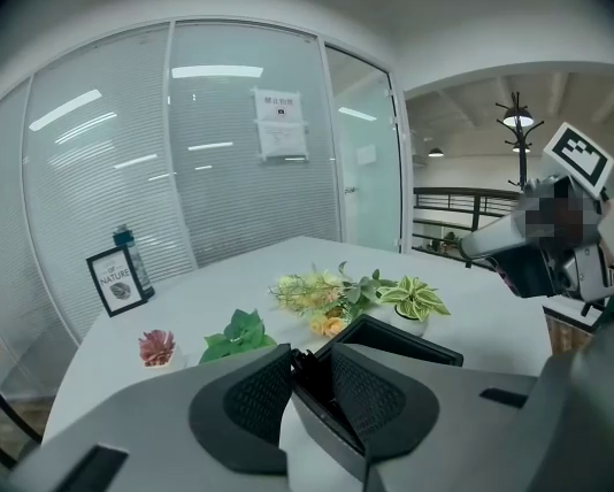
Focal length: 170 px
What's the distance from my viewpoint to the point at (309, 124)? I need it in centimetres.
About 110.9 cm.
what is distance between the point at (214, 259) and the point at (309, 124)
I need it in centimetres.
Approximately 111.1 cm.
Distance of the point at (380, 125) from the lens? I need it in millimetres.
Roughly 1648 mm from the viewpoint.
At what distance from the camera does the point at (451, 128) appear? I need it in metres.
Looks like 3.483 m.
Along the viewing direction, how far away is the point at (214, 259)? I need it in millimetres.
Approximately 990 mm.
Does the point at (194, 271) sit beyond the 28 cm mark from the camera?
Yes
